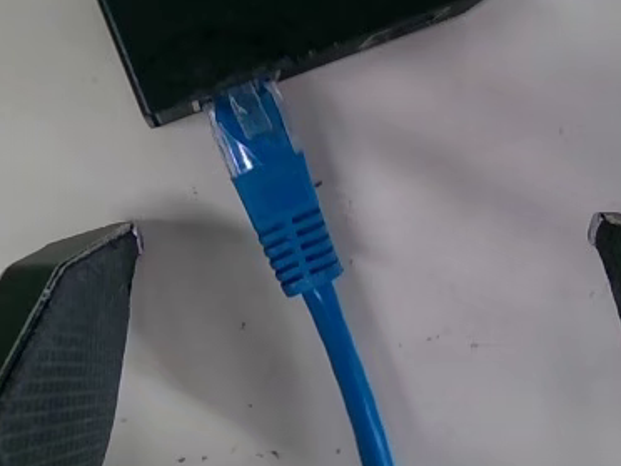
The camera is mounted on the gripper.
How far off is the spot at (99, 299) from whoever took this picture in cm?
From the viewpoint of this photo, the spot at (99, 299) is 8.2 cm away.
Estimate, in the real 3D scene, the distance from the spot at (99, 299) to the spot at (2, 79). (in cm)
The spot at (99, 299) and the spot at (2, 79) sit about 3.9 cm from each other.
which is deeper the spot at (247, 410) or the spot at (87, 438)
Between the spot at (247, 410) and the spot at (87, 438), the more distant from the lens is the spot at (247, 410).
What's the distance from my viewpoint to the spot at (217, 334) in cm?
In camera coordinates, the spot at (217, 334) has a depth of 10.4 cm.
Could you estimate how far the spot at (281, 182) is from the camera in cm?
The range from the camera to the spot at (281, 182) is 9.6 cm.
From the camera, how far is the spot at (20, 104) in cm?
The image puts the spot at (20, 104) at a depth of 9.6 cm.
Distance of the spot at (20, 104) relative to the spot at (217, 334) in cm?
The spot at (217, 334) and the spot at (20, 104) are 4.6 cm apart.
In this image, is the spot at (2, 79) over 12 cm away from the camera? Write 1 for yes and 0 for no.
0
